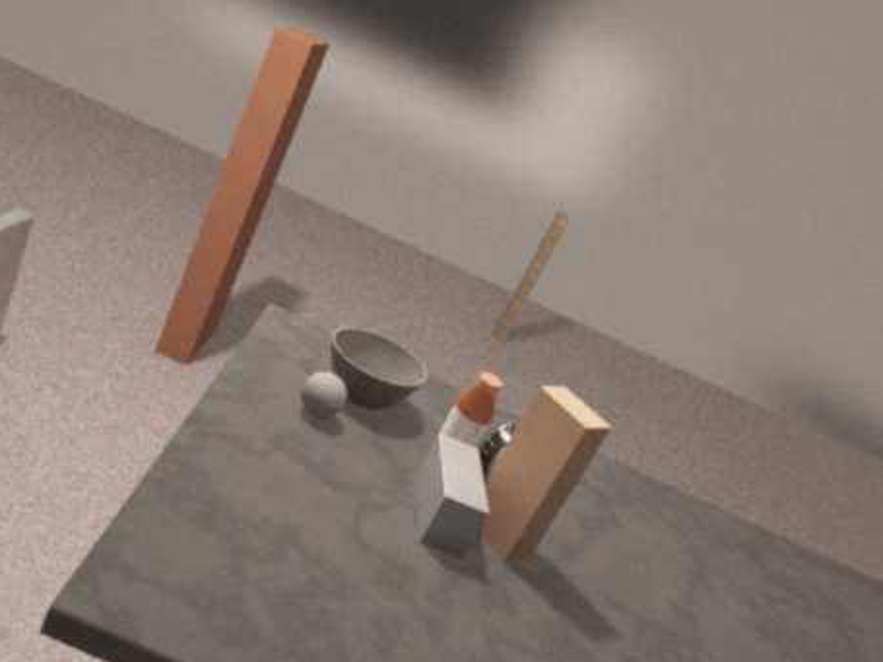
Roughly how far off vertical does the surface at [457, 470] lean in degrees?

90

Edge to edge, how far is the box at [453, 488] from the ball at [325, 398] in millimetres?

120

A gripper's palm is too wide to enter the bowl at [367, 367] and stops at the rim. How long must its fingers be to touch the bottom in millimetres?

62

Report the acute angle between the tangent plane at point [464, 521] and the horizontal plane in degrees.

90

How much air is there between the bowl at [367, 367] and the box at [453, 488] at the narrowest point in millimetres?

101

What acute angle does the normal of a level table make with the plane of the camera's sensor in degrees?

19

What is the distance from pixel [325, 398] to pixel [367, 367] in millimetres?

187

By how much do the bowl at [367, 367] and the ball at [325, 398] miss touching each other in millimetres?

27

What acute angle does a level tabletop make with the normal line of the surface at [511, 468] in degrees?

0

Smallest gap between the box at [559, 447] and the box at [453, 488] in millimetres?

11

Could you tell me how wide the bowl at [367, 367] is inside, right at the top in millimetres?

135

